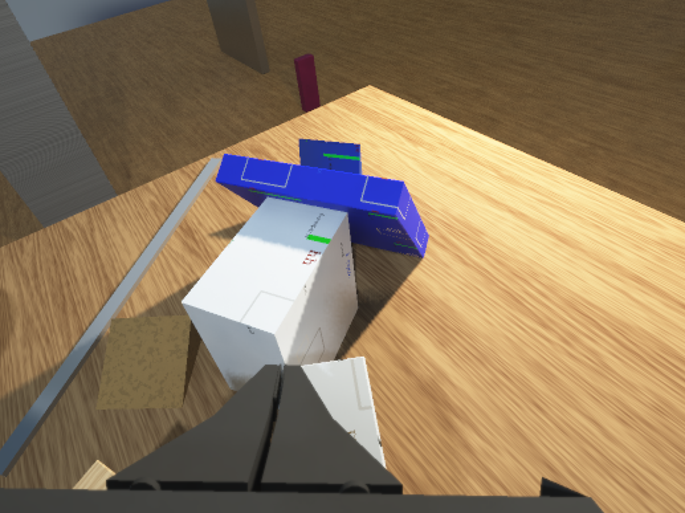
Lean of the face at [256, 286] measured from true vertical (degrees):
90
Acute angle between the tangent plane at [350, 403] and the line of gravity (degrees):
90
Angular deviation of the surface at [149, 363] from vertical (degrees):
66
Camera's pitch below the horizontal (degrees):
46
